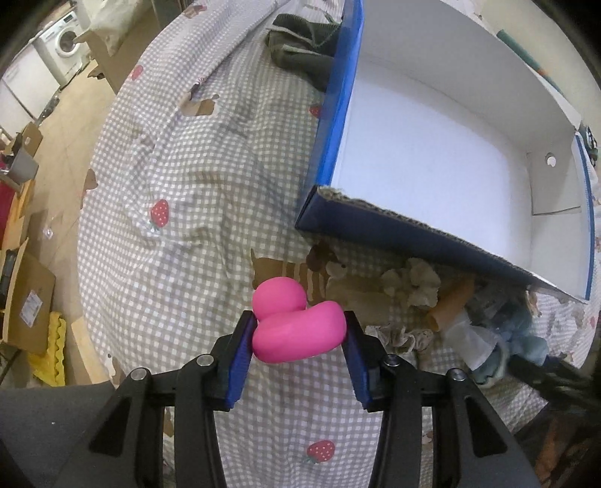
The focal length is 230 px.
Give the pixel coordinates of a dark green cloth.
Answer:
(304, 41)

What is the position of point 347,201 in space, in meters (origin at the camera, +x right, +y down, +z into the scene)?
(0.015, -0.016, 0.067)

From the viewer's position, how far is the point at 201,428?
1.74 inches

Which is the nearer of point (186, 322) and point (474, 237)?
point (186, 322)

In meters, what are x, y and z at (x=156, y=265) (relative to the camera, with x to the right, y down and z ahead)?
(-0.107, 0.008, 0.152)

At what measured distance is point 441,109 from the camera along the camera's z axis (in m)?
0.193

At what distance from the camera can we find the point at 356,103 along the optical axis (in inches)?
7.42

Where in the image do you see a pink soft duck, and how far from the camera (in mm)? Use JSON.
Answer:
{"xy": [293, 330], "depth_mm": 88}

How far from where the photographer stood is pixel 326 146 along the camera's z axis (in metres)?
0.070

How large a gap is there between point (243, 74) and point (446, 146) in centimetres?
24.5

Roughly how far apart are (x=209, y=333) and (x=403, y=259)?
16.0 centimetres

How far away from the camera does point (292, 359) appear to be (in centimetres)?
8.9

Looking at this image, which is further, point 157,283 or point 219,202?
point 219,202

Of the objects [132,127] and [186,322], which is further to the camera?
[132,127]

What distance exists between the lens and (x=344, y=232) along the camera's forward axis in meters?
0.138

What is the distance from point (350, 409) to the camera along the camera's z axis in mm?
134

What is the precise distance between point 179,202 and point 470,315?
0.283 m

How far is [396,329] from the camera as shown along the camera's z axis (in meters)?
0.159

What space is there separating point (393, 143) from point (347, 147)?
1.91 inches
